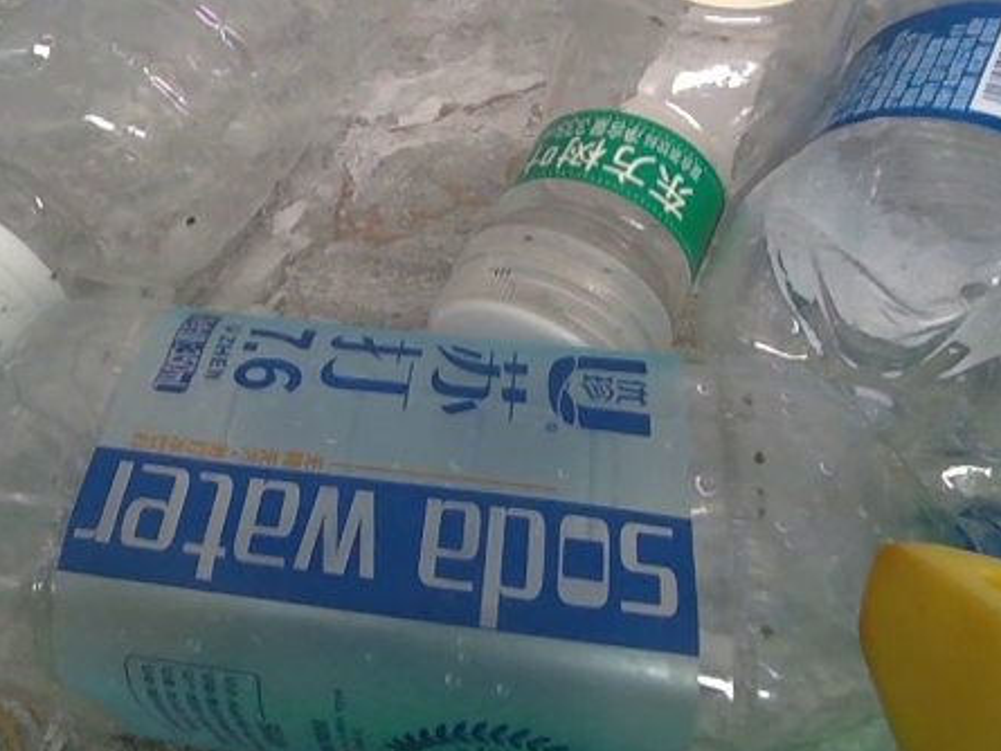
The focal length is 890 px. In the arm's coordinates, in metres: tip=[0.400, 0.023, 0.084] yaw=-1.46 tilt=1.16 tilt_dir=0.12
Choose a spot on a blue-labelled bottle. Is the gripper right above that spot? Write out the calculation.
Blue-labelled bottle: pixel (918, 257)
Spot straight below the gripper: (417, 631)
Error right in the picture ≈ 0.080 m
Error up in the picture ≈ 0.059 m
Picture right, in the arm's axes = (cos(yaw), sin(yaw)) = (cos(-1.46), sin(-1.46)) = (0.111, -0.994)
Picture up, in the arm's axes = (-sin(yaw), cos(yaw)) = (0.994, 0.111)
Move = error right × picture right + error up × picture up = 0.080 × (0.111, -0.994) + 0.059 × (0.994, 0.111) = (0.068, -0.073) m
Goal = tip + move = (0.400, 0.023) + (0.068, -0.073) = (0.468, -0.050) m
Distance to move = √(0.068² + (-0.073)²) = 0.100 m
Lined up (within 0.02 m)? 0.100 ≥ 0.02, so no
